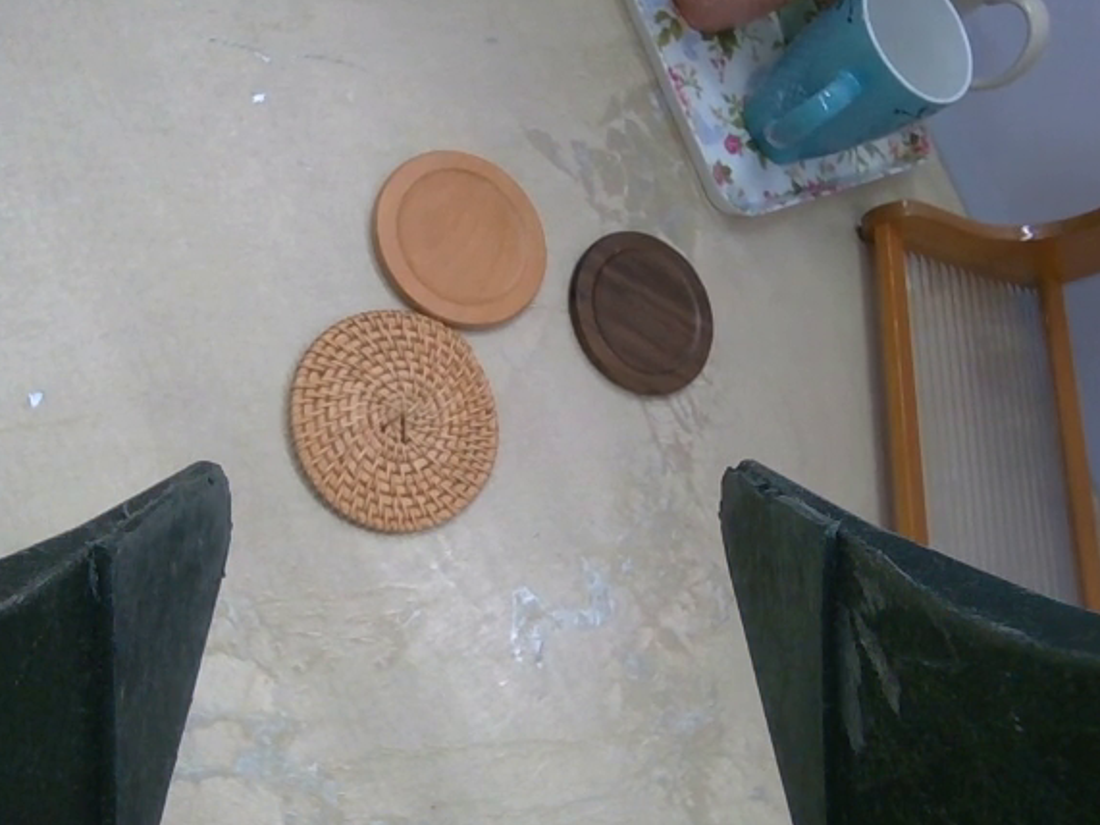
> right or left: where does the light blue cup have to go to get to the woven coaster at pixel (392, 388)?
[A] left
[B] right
[A] left
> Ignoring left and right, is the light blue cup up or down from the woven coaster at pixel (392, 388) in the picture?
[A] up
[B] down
[A] up
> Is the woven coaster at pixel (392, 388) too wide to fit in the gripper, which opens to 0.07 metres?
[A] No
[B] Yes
[B] Yes
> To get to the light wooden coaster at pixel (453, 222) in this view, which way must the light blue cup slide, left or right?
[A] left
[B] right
[A] left
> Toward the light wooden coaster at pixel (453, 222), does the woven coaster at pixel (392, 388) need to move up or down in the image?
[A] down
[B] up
[B] up
